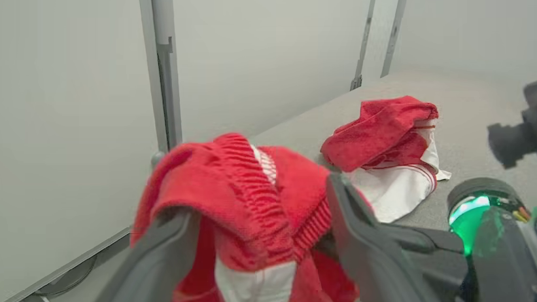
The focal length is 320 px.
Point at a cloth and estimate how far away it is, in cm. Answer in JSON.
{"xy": [379, 147], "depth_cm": 43.0}
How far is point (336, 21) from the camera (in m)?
1.194
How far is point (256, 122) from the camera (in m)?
1.049
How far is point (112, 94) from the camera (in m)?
0.629
